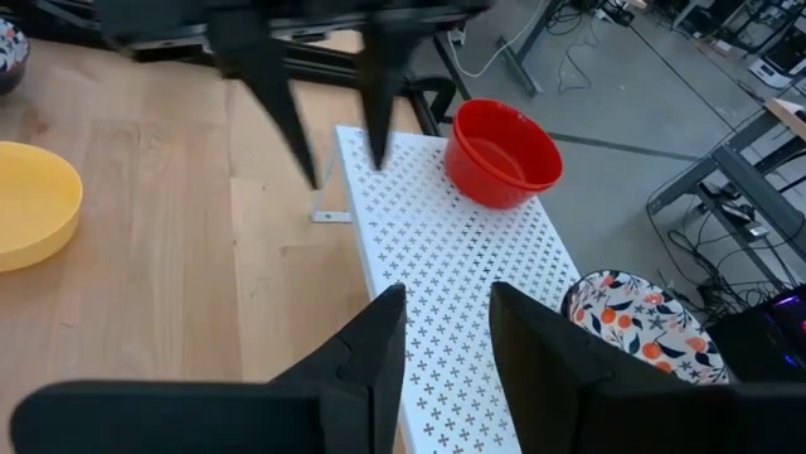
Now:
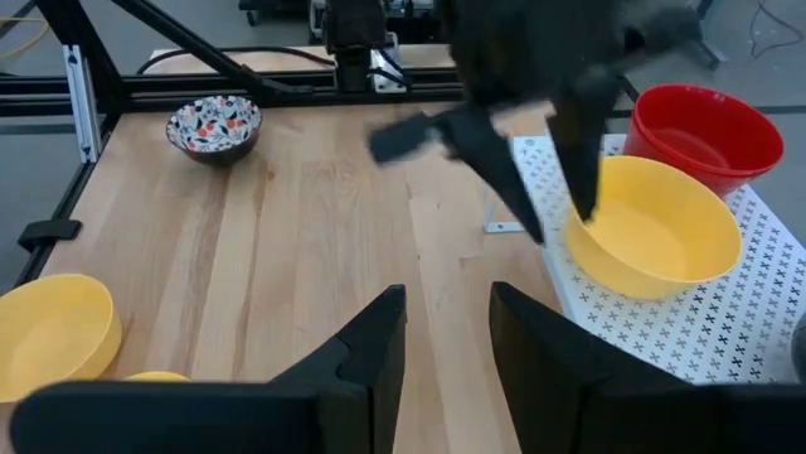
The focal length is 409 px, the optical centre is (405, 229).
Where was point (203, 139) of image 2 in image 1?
out of view
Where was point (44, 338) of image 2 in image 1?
out of view
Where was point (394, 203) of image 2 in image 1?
[212, 181]
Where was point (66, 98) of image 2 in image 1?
out of view
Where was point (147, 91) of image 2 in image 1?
out of view
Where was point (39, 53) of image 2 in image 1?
out of view
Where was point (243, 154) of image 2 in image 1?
[1, 93]
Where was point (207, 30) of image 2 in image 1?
out of view
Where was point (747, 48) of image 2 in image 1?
[556, 84]
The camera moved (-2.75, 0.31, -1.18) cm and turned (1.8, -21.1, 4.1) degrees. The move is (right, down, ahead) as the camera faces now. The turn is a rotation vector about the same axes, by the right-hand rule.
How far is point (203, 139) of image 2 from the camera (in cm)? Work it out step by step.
Same point in image 1: out of view, so can't triangulate
Depth by eye: about 55.6 cm
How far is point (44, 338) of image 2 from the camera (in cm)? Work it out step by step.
Same point in image 1: out of view, so can't triangulate
Depth by eye: about 39.1 cm
